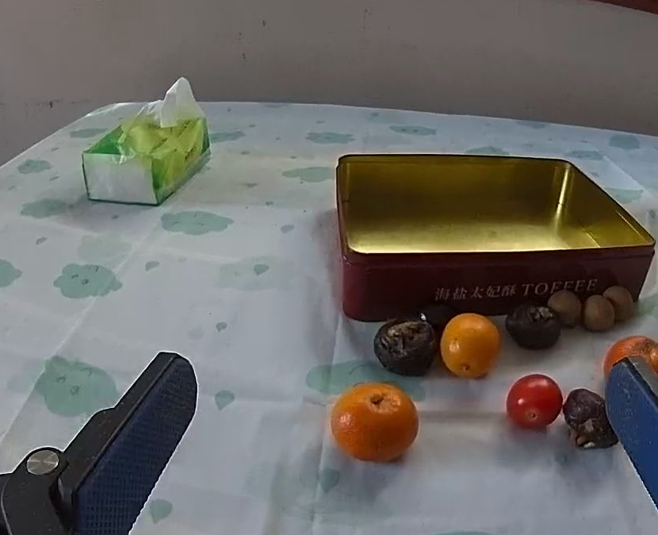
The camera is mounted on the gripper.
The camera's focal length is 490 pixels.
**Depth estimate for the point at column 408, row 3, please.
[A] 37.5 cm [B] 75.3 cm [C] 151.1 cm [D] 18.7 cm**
[B] 75.3 cm

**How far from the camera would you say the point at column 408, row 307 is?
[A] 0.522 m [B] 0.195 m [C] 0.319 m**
[C] 0.319 m

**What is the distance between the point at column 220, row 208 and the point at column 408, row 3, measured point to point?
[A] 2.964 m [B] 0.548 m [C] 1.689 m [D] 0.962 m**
[B] 0.548 m

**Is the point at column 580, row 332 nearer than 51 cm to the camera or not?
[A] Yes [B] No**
[A] Yes

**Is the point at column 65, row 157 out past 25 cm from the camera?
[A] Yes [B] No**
[A] Yes

